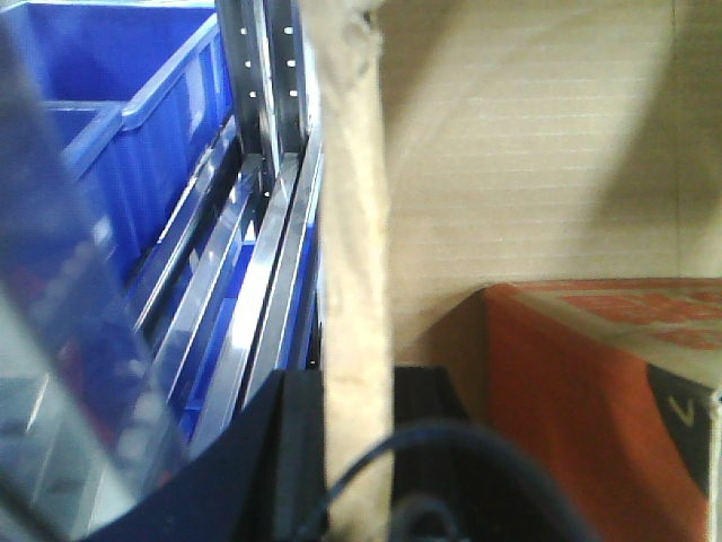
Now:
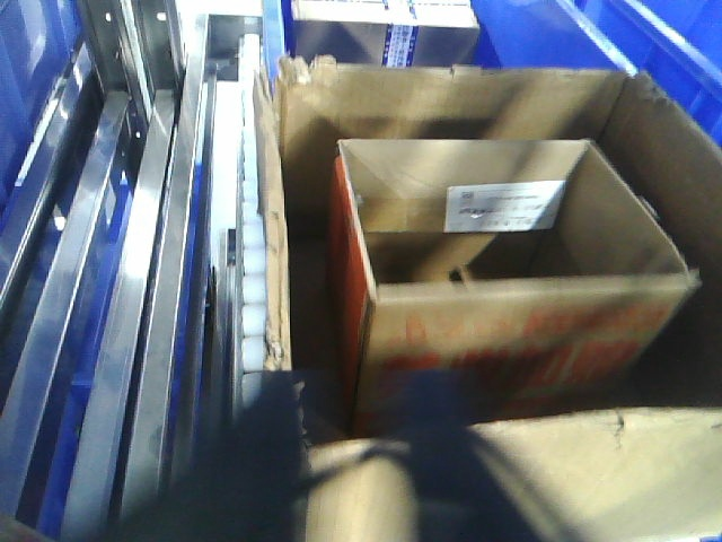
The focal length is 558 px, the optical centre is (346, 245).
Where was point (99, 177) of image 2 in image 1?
[218, 236]
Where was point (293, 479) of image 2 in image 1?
on the gripper
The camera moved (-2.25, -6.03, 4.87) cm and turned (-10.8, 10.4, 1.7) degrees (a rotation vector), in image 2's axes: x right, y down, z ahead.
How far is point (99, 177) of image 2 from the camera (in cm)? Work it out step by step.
Match in image 1: (218, 236)
Lens distortion: small
Without the rotation = (218, 236) rotated by (10.8, -10.4, -1.7) degrees = (99, 131)
Shift in y = 131 - 177 = -46 px
Pixels from centre = 131 - 245 = -114 px
Depth = (focal length · move down - pixels from centre · move ahead) / shift = (558 · (-6.03) - (-114) · 4.87) / (-46) = (-3364.74 - (-555.18)) / (-46) = -2809.56 / (-46) = 61.1 cm
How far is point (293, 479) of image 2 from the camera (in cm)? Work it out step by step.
Match in image 1: it moves with the camera, so can't triangulate
Depth by eye ≈ 8.4 cm
